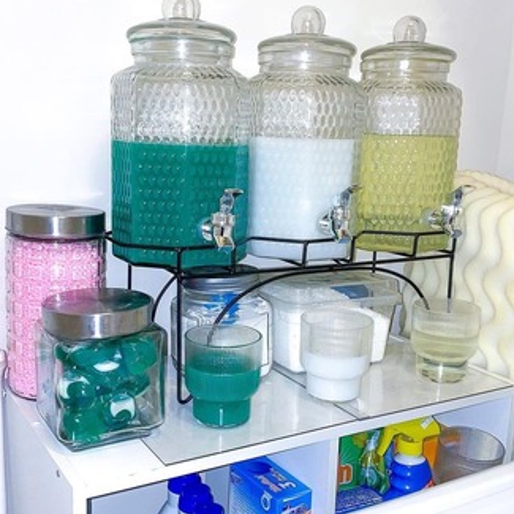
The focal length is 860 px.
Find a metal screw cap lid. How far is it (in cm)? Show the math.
Pixel: (95, 313)
Edge pixels: (41, 317), (151, 310)
Size in pixels = √((151 − 41)² + (317 − 310)²) = 110 px
True size ≈ 9.9 cm
Depth = focal length × true size ÷ size in pixels = 860 × 9.9 ÷ 110 = 77.4 cm
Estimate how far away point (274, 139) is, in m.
0.868
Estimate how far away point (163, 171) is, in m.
0.825
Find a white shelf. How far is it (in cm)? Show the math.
Pixel: (268, 423)
Edge pixels: (54, 461), (510, 385)
Size in pixels = √((510 − 54)² + (461 − 385)²) = 462 px
True size ≈ 45.1 cm
Depth = focal length × true size ÷ size in pixels = 860 × 45.1 ÷ 462 = 84.0 cm
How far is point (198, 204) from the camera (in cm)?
83.3
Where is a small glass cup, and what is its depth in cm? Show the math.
Pixel: (222, 372)
Edge pixels: (222, 427), (223, 325)
Size in pixels = √((223 − 222)² + (427 − 325)²) = 102 px
True size ≈ 9.9 cm
Depth = focal length × true size ÷ size in pixels = 860 × 9.9 ÷ 102 = 83.5 cm
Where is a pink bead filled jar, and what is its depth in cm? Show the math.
Pixel: (46, 274)
Edge pixels: (8, 386), (68, 204)
Size in pixels = √((68 − 8)² + (386 − 204)²) = 192 px
True size ≈ 18.7 cm
Depth = focal length × true size ÷ size in pixels = 860 × 18.7 ÷ 192 = 83.8 cm
